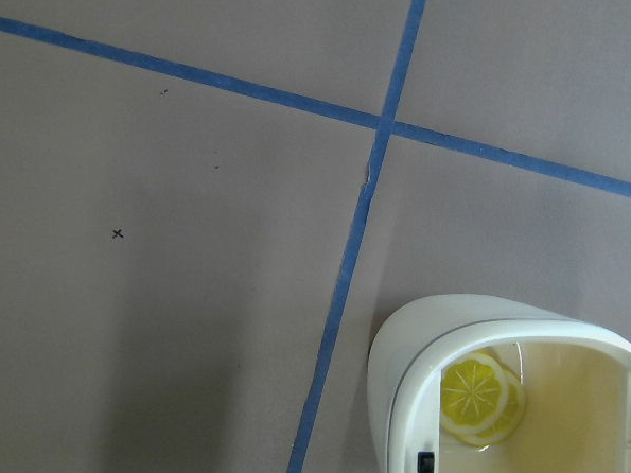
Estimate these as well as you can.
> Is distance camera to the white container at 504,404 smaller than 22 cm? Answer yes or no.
no
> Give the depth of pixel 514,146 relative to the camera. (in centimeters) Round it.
about 36 cm
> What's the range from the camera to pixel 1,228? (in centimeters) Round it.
about 35 cm
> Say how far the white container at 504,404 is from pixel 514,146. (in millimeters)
about 188 mm
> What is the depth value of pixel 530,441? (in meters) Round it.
about 0.35 m
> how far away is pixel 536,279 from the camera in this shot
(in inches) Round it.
about 14 in
